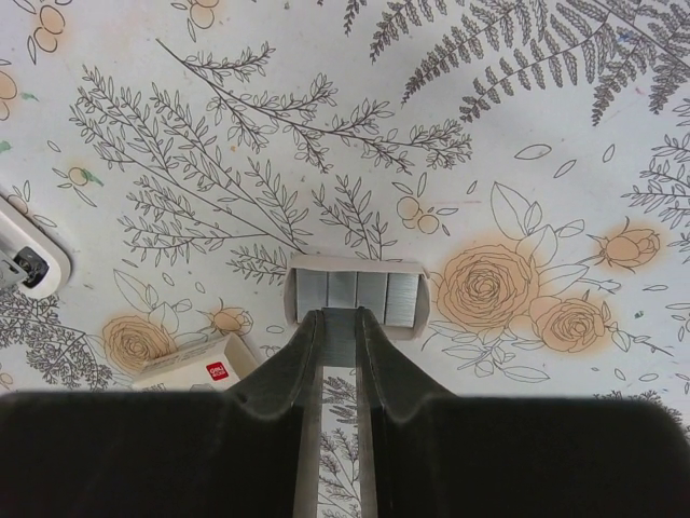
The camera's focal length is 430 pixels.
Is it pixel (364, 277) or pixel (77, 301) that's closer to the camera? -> pixel (364, 277)
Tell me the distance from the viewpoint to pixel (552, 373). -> 19.0 centimeters
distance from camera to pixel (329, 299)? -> 18.2 centimeters
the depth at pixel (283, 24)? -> 14.6 centimeters
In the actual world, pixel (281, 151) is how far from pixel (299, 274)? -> 5.1 centimeters
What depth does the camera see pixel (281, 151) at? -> 16.4 centimeters
